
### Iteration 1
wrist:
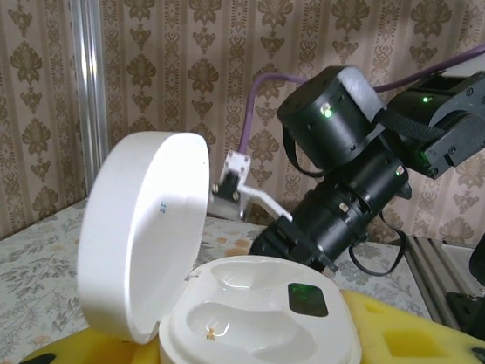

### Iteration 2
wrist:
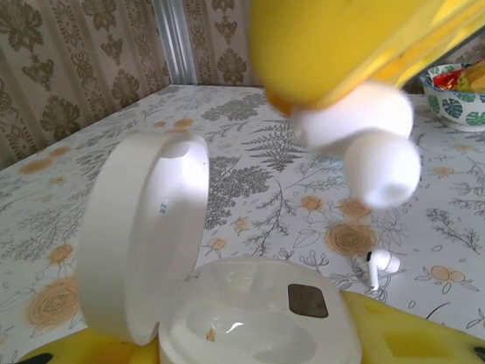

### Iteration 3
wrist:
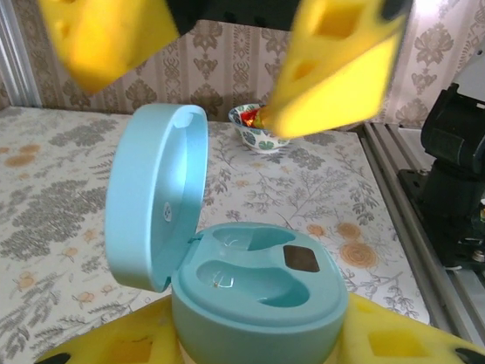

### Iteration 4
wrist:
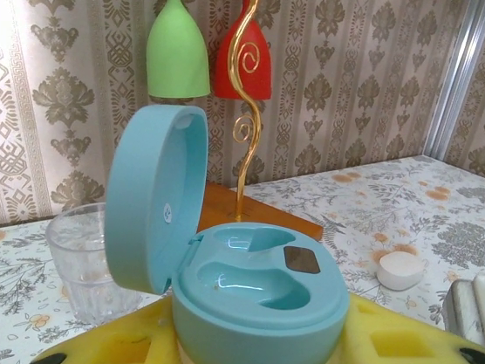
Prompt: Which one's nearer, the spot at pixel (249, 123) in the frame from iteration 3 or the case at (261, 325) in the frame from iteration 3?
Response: I'd say the case at (261, 325) in the frame from iteration 3.


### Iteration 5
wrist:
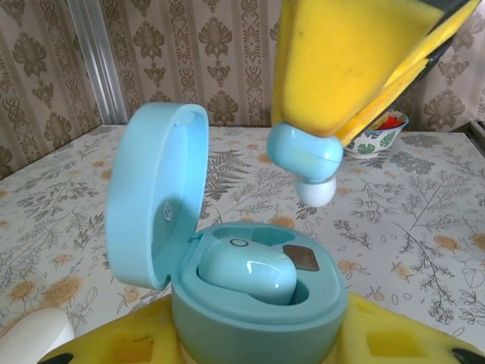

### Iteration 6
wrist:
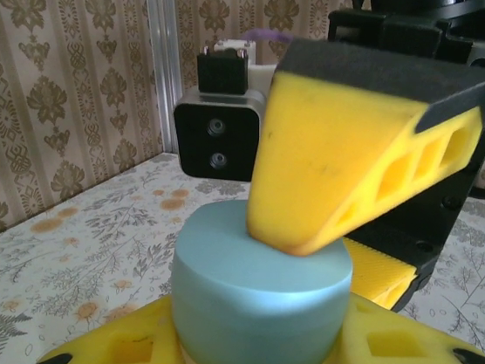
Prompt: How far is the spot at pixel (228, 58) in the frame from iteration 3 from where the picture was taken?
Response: The camera is 0.663 m from the spot at pixel (228, 58) in the frame from iteration 3.

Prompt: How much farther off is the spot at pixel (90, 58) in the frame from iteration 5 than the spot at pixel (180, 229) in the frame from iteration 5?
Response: Something like 0.614 m.

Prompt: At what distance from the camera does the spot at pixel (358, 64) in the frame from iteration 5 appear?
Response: I'd estimate 0.080 m.

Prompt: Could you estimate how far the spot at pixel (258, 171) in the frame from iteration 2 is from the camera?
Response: Around 0.365 m.

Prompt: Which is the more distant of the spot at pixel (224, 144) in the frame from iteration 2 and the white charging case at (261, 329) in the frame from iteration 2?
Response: The spot at pixel (224, 144) in the frame from iteration 2 is further.

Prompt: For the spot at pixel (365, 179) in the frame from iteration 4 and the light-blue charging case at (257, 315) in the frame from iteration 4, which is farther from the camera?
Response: The more distant is the spot at pixel (365, 179) in the frame from iteration 4.

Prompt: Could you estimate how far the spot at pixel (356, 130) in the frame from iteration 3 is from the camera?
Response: Its depth is about 0.679 m.

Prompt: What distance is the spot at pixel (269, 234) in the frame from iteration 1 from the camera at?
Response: Roughly 0.246 m.

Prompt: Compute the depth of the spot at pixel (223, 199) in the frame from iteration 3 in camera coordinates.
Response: The depth is 0.442 m.

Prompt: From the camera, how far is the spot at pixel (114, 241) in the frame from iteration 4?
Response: That's 0.059 m.

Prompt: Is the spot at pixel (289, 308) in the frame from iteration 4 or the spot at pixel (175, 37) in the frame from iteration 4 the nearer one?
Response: Going with the spot at pixel (289, 308) in the frame from iteration 4.

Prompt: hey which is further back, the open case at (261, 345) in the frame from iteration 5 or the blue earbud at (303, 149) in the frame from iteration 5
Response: The blue earbud is further away.

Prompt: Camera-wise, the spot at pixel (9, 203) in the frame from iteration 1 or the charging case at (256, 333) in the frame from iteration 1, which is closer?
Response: I'd say the charging case at (256, 333) in the frame from iteration 1.

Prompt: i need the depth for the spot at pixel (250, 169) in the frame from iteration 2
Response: That's 0.369 m.

